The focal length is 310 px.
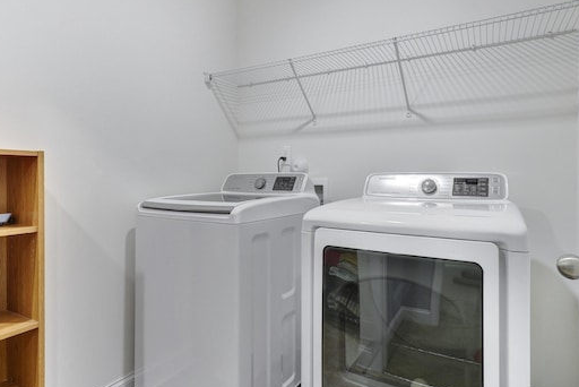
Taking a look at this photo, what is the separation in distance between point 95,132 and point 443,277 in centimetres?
175

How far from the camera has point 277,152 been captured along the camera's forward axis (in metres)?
2.40

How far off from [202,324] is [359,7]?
2080 mm

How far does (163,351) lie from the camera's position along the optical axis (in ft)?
5.29

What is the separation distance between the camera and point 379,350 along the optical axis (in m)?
1.18

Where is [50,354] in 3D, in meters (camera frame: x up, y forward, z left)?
(-0.73, 1.54, 1.08)

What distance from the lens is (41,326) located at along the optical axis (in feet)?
4.36

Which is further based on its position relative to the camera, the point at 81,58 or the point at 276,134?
the point at 276,134

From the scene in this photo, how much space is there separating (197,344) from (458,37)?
2.12 metres

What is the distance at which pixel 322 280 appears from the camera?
120 cm

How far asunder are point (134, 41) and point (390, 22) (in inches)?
60.9

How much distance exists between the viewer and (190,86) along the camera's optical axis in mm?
2178

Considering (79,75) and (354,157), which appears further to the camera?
(354,157)

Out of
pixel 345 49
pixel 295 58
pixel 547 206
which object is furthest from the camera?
pixel 295 58

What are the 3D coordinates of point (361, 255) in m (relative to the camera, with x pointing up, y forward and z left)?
(-0.23, 1.16, -0.27)

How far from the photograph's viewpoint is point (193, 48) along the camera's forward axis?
2195 millimetres

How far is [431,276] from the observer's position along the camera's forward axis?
3.40ft

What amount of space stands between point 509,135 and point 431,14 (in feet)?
2.76

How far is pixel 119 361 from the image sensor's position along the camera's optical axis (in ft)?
5.96

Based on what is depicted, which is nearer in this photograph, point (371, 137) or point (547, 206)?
point (547, 206)

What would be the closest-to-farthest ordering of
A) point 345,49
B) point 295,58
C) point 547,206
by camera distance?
point 547,206 < point 345,49 < point 295,58

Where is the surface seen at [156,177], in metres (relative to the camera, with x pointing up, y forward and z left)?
(0.10, 1.98, 0.80)

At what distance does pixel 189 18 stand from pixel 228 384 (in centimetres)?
219
